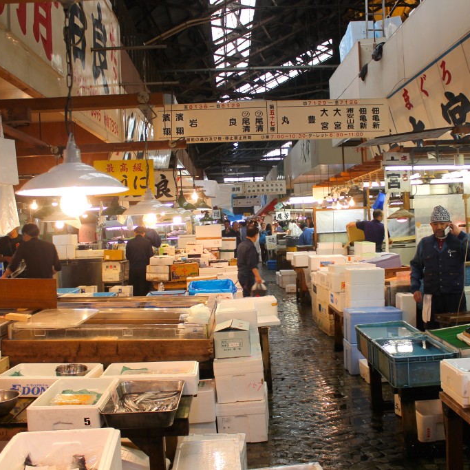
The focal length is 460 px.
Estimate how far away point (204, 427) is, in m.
4.180
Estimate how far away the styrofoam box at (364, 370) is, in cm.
634.4
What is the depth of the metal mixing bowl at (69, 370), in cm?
339.1
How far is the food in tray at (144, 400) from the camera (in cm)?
275.8
